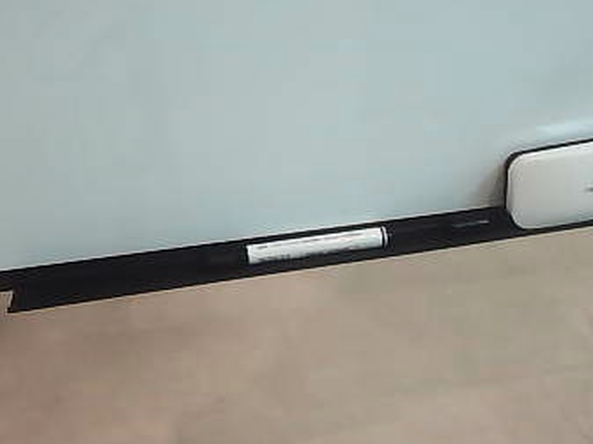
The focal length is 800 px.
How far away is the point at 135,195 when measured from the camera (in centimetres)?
56.1

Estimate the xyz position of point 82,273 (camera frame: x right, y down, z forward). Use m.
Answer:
(-0.150, 0.036, 0.572)

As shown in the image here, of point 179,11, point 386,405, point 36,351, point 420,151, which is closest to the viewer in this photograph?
point 179,11

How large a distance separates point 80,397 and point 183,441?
0.234 metres

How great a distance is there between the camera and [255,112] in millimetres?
552

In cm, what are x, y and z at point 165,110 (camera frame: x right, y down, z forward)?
(-8.7, -7.5, 53.6)

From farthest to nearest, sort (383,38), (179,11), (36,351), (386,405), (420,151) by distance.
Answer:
(36,351), (386,405), (420,151), (383,38), (179,11)

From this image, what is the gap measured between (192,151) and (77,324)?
1221mm

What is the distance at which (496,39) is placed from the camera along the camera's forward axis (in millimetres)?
568

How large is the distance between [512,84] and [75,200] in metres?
0.325

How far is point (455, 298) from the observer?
1719 mm

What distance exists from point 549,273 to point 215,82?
4.671ft

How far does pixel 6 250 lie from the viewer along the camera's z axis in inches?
21.98

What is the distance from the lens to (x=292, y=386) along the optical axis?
1496 millimetres

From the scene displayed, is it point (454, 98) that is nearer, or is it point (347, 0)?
point (347, 0)

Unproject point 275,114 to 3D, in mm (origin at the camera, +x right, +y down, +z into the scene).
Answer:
(-15, -75, 556)

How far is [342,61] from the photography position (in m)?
0.548

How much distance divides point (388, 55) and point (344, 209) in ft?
0.402

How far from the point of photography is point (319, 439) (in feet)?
4.510

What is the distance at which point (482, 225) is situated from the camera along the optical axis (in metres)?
0.625

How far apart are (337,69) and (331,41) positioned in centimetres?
2.1

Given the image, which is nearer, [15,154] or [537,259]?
[15,154]

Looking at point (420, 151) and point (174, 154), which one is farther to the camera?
point (420, 151)
